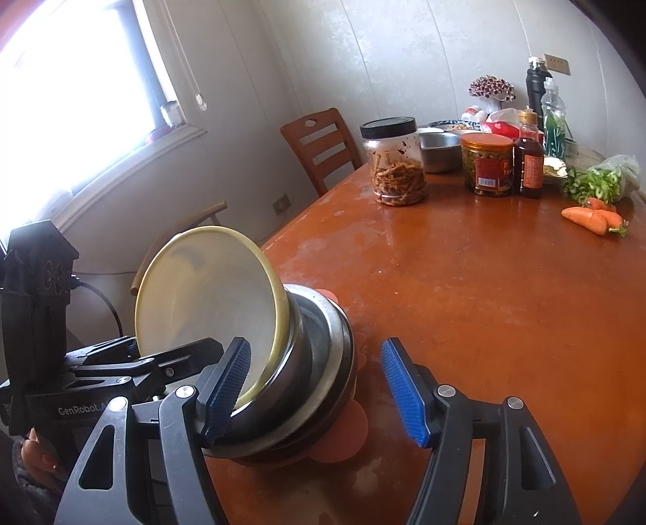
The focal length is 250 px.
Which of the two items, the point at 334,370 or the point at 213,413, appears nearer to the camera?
the point at 213,413

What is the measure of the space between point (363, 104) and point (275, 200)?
0.69 m

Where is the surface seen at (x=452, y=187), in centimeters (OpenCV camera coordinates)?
(24.3, -16.0, 38.6)

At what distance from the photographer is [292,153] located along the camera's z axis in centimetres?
127.3

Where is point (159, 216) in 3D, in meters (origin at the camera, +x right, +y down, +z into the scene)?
(-0.615, -0.229, 0.801)

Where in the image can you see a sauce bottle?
[528, 161]

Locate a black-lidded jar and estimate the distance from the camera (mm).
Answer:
(398, 165), 341 mm

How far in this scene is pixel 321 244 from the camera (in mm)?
365

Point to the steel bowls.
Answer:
[318, 363]

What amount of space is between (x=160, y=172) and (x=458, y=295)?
1.01 meters

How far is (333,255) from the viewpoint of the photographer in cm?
33.5

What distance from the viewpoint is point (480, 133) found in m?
0.33

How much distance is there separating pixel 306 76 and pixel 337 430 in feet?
4.89

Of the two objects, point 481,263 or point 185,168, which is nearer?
point 481,263

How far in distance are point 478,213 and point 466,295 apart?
170 millimetres

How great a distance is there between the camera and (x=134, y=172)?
0.67 meters

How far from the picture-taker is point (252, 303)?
0.541 ft

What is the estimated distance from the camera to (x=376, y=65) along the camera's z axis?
0.83 m

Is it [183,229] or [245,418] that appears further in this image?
[183,229]

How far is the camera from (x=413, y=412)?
0.239 feet

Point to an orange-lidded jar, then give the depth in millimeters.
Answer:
(487,165), 305 millimeters

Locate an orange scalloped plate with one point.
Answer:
[343, 440]

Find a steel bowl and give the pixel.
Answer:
(439, 151)
